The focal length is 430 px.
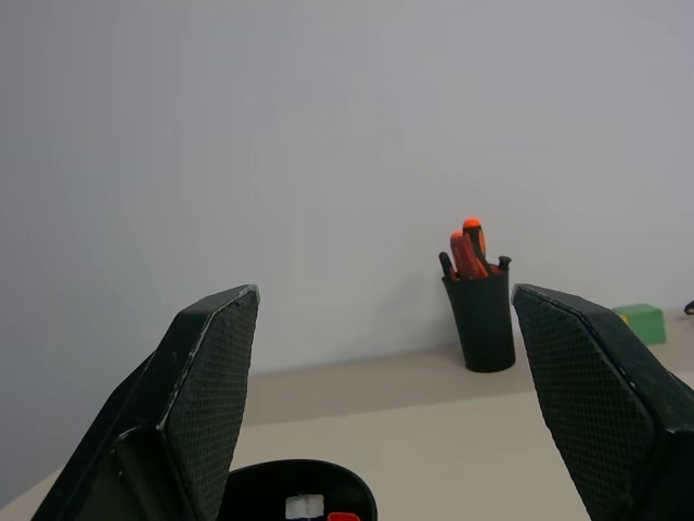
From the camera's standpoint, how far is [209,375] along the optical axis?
71mm

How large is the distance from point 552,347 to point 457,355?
1.698 feet

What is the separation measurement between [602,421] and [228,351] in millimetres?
65

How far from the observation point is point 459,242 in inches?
19.53

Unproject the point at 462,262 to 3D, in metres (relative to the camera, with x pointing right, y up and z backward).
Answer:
(0.135, 0.004, -0.501)

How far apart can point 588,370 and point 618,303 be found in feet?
1.99

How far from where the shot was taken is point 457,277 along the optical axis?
20.43 inches

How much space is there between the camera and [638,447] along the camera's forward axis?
0.197 feet

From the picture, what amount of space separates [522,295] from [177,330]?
0.07m

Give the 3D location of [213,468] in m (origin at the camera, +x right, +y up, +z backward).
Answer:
(-0.023, -0.034, -0.072)

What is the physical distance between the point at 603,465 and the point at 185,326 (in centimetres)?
7.2

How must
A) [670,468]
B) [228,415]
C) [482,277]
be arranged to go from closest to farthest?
[670,468], [228,415], [482,277]

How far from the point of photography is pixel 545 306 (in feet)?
0.28

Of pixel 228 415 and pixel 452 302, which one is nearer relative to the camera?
pixel 228 415

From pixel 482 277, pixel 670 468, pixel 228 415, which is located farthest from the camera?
pixel 482 277

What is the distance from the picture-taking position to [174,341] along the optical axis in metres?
0.07

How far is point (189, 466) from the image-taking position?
0.06 meters

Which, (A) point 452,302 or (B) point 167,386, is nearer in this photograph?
(B) point 167,386

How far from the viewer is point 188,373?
0.207 feet

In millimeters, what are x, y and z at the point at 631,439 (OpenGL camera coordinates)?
(41, -25, -61)

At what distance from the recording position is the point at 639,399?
2.37 inches

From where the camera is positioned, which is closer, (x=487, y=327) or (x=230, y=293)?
(x=230, y=293)
